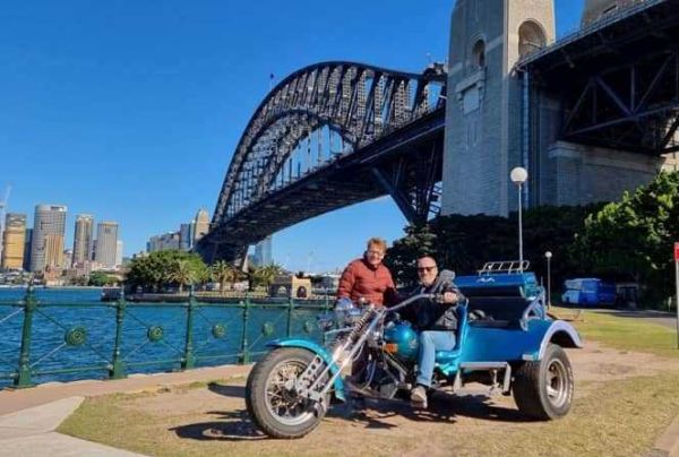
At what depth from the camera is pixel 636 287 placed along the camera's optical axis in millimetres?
38500

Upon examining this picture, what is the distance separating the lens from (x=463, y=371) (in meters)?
6.02

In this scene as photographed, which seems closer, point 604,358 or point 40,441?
point 40,441

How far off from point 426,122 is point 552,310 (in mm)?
38670

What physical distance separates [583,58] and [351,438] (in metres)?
44.9

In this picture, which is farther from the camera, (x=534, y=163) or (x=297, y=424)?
(x=534, y=163)

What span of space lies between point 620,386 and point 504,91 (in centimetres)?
4275

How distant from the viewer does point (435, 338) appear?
5.73m

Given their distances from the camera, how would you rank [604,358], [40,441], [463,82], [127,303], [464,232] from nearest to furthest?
1. [40,441]
2. [127,303]
3. [604,358]
4. [464,232]
5. [463,82]

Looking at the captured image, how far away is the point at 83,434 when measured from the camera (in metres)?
5.21

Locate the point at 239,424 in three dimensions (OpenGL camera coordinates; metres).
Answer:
(-0.89, -1.75, -5.73)

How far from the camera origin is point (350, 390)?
5.68 meters

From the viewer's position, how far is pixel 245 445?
494cm

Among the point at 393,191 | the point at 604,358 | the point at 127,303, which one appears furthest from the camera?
the point at 393,191

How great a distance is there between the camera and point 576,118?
51844 mm

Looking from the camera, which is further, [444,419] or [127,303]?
[127,303]

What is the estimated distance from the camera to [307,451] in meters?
4.81

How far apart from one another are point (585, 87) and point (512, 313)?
46.9 metres

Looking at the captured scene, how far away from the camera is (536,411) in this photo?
20.1 feet

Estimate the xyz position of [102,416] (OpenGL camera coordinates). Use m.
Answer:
(-2.21, -1.76, -6.00)

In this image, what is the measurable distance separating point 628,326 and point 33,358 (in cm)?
1756

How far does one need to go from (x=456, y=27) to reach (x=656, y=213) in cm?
2779

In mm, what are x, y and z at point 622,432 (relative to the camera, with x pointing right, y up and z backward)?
(2449, -1764, -5555)
